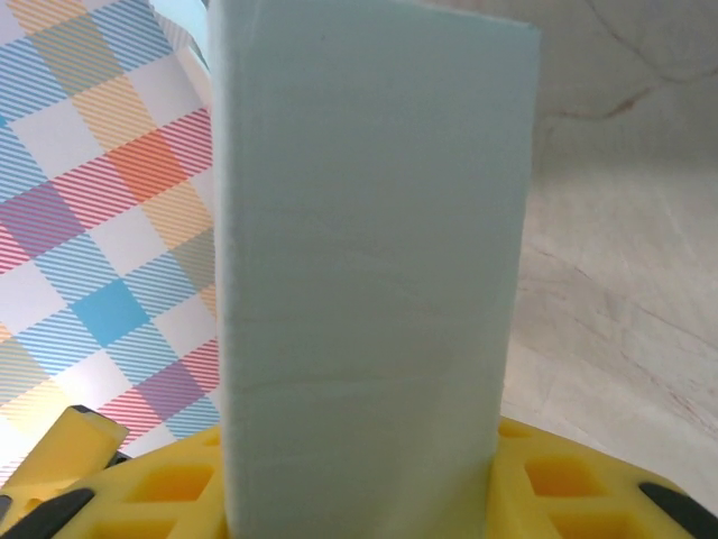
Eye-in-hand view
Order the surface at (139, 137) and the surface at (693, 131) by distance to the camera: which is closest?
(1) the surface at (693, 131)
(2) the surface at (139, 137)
1
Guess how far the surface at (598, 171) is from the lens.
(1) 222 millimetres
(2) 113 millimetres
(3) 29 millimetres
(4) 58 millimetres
2
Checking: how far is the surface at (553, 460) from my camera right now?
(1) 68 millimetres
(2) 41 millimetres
1
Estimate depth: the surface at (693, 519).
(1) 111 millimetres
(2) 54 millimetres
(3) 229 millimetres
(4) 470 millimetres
2
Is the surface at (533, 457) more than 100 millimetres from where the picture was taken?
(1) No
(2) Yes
1
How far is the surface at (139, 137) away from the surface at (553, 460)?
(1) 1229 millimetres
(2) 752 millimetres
2
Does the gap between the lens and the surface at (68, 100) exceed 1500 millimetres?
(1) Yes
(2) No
2
